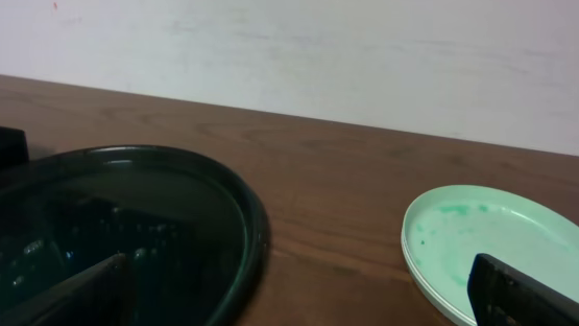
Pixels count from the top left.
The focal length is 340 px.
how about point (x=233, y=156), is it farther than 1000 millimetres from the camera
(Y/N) N
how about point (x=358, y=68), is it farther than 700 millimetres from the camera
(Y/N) N
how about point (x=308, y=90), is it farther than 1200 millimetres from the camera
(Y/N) N
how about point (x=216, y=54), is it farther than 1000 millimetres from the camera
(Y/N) N
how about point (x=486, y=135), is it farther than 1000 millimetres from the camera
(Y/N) N
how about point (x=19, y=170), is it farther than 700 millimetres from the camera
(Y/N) N
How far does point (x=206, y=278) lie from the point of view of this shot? The depth is 296 millimetres.
